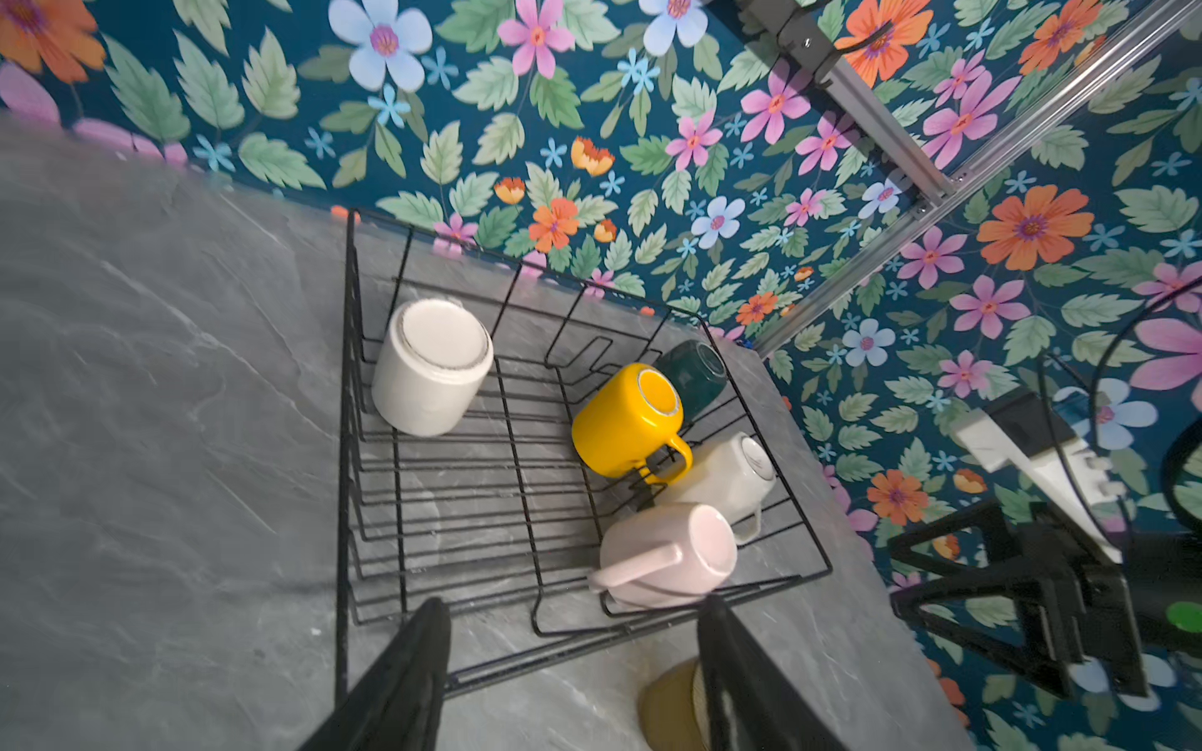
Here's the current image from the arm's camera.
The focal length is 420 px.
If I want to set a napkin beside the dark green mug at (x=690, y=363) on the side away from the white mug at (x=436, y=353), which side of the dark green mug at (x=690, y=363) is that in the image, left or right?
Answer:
Right.
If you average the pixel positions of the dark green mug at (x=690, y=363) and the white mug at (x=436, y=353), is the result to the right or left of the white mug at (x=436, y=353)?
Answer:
Right.
